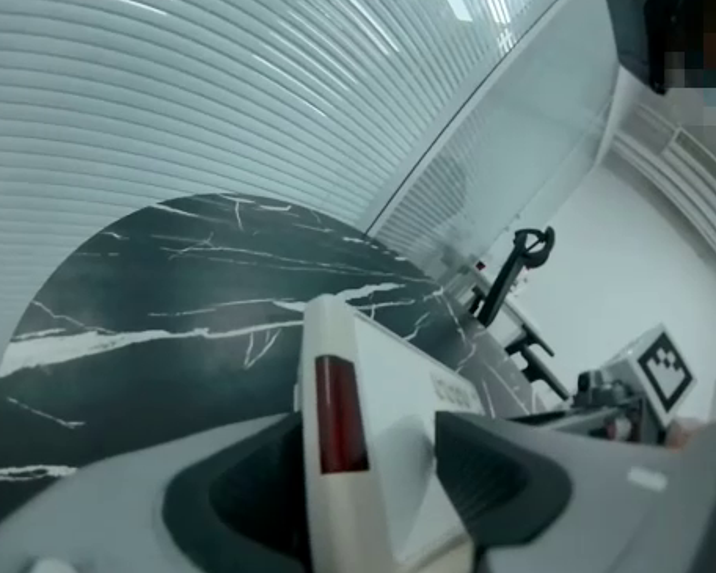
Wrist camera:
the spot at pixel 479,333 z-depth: 553 mm
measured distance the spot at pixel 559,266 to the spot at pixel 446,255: 1808 mm
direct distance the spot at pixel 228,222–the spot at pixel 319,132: 285 mm
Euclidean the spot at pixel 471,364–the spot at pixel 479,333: 214 mm
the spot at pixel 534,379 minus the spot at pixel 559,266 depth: -1330 mm
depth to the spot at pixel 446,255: 1138 mm
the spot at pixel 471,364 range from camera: 371 mm
